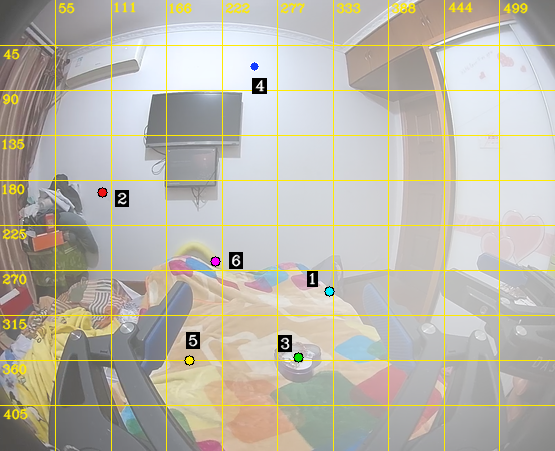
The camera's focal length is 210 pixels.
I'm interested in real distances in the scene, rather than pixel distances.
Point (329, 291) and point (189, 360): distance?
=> 0.68 meters
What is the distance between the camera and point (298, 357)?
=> About 0.39 meters.
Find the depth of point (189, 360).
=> The depth is 0.37 meters.
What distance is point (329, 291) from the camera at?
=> Roughly 0.90 meters.
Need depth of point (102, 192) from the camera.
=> Somewhere near 1.28 meters.
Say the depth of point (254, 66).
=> About 1.47 meters.
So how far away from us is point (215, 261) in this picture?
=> Roughly 1.61 meters from the viewpoint.
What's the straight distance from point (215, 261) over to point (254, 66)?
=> Straight line: 1.69 meters.
